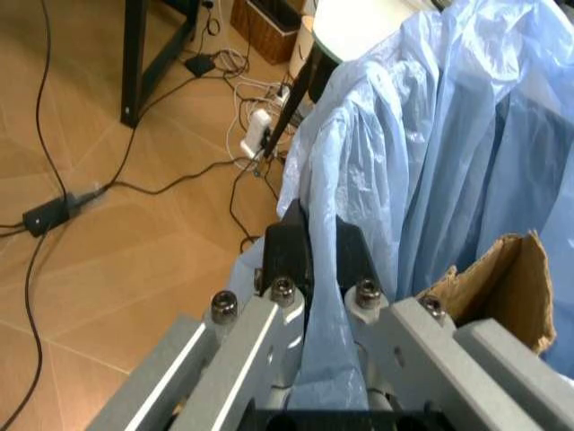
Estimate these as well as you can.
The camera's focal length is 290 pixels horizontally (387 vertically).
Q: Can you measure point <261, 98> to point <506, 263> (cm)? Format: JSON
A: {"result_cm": 163.0}
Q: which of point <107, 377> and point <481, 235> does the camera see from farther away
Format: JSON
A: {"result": "point <107, 377>"}
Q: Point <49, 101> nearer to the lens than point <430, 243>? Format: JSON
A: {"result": false}
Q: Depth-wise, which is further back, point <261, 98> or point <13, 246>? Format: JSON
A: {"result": "point <261, 98>"}
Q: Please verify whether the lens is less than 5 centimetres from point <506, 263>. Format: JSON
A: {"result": false}
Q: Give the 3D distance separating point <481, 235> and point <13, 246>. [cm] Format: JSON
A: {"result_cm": 103.4}
